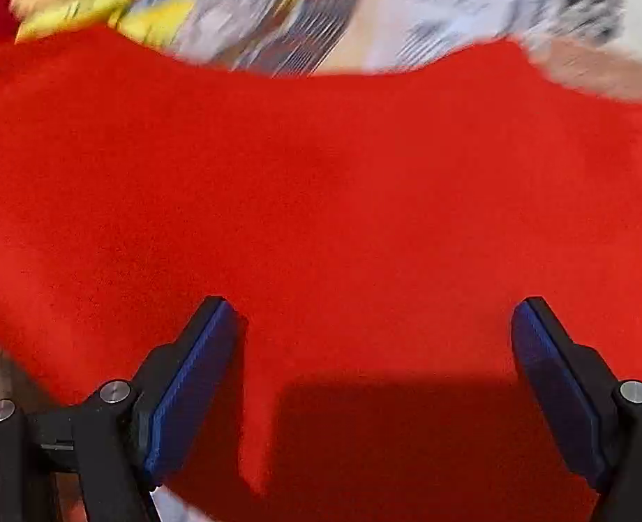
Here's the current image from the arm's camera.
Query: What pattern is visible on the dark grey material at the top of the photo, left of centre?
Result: Stripes
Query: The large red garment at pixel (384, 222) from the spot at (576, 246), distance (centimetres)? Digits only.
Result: 6.1
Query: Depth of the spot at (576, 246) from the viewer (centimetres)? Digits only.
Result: 11.6
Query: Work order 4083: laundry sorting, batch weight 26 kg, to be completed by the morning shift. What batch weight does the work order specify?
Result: The work order specifies a batch weight of 26 kg.
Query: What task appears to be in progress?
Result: The gripper appears to be positioned to handle a red garment, with other items lying behind it.
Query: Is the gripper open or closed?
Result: Open
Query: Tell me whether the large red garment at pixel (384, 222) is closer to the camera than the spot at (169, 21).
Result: Yep
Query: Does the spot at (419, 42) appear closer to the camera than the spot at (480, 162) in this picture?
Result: Nope
